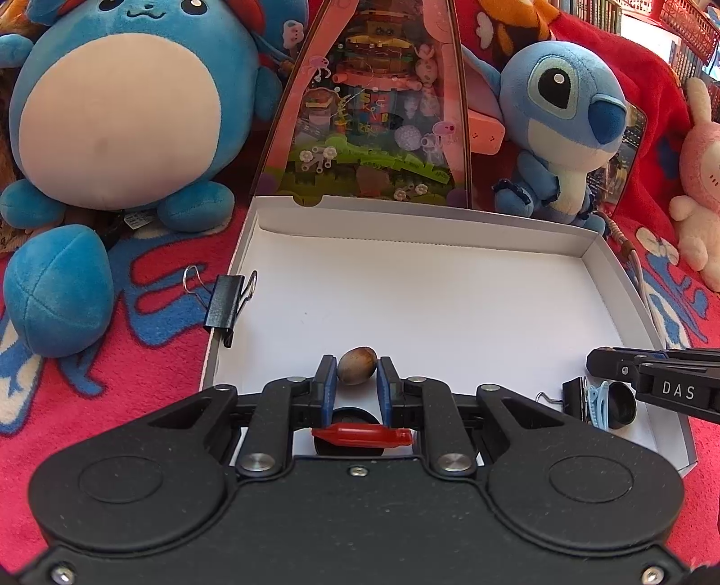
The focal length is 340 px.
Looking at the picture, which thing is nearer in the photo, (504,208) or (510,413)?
(510,413)

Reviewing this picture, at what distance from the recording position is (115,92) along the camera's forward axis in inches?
5.16

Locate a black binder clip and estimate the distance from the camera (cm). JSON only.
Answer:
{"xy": [223, 311], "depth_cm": 15.4}

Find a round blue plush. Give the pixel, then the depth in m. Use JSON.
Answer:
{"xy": [117, 104], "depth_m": 0.135}

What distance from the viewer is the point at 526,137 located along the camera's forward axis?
0.245 meters

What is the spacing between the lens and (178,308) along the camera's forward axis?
0.190 meters

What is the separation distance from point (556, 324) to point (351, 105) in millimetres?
224

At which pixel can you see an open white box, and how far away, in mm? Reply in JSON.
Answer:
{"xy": [450, 252], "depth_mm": 253}

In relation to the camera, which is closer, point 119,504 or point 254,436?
point 119,504

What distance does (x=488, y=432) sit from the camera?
0.081 metres

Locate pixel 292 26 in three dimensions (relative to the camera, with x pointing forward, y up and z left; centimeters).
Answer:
(18.0, 17.9, 4.5)

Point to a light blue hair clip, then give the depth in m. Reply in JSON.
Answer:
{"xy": [599, 405], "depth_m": 0.166}

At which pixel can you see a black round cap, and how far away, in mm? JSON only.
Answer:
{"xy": [347, 416], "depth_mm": 154}

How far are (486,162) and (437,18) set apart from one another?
0.145 meters

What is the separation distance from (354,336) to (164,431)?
0.139 metres

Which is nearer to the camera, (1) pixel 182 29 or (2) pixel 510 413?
(2) pixel 510 413

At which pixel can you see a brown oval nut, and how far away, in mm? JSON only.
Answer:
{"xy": [357, 372], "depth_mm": 162}

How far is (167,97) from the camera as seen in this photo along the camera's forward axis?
0.501 feet

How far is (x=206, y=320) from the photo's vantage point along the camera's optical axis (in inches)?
5.90

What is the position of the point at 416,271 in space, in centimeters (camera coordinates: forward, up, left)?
(23.6, 0.9, -4.1)

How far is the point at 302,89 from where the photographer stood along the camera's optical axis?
7.97 inches

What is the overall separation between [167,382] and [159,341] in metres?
0.028

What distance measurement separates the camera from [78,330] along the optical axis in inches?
5.48
